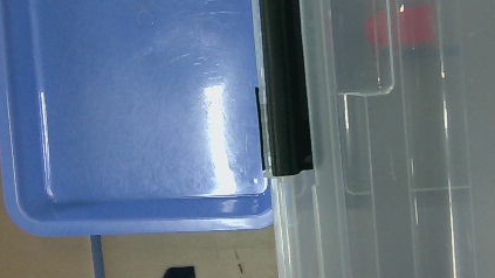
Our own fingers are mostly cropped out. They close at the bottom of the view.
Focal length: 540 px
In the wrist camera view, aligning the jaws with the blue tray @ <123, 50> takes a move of 20.0 cm left and 4.5 cm up.
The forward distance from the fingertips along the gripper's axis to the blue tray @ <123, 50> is 35.3 cm.
